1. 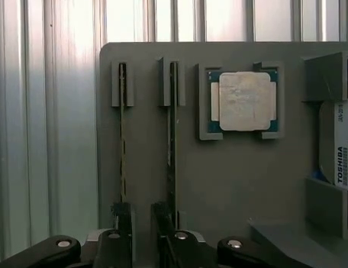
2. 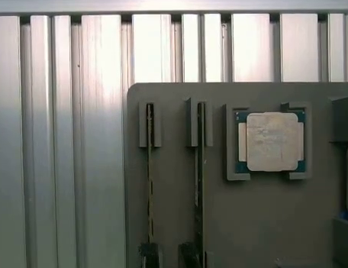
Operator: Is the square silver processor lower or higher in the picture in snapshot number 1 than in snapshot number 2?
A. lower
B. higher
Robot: B
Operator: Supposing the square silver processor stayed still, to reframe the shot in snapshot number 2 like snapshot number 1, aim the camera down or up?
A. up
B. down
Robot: B
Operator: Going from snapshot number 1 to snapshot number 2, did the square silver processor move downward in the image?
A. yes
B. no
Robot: A
